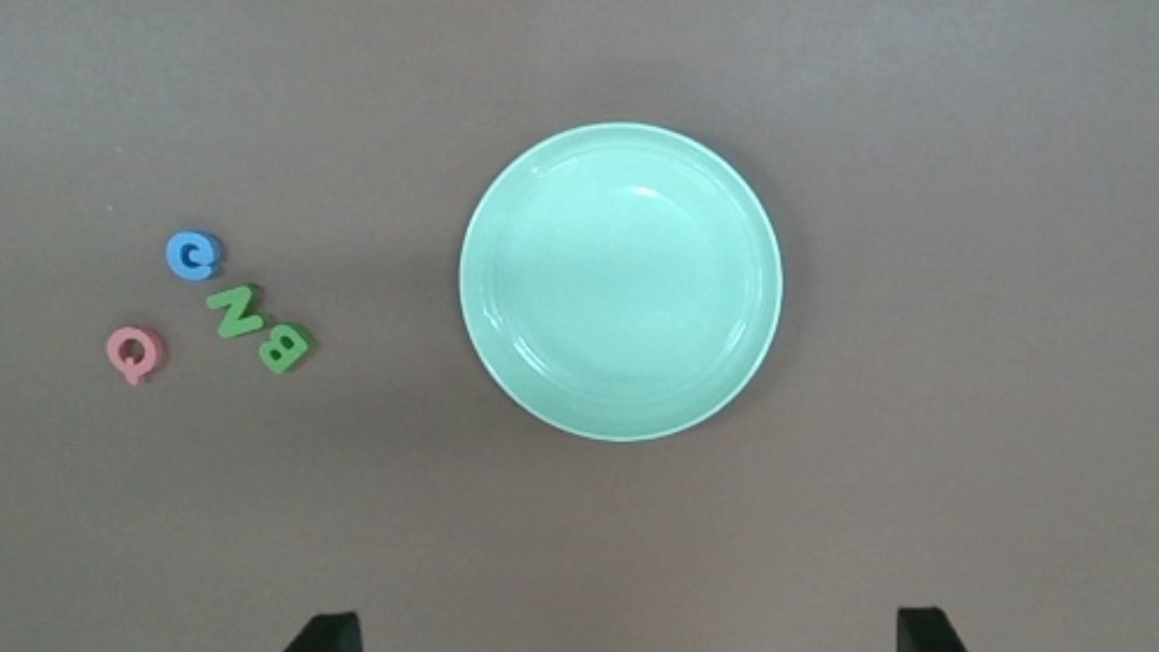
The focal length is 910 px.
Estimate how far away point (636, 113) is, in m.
0.561
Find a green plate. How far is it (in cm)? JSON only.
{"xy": [622, 283], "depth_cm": 57.3}
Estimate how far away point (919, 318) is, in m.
0.579
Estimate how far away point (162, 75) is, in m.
0.564
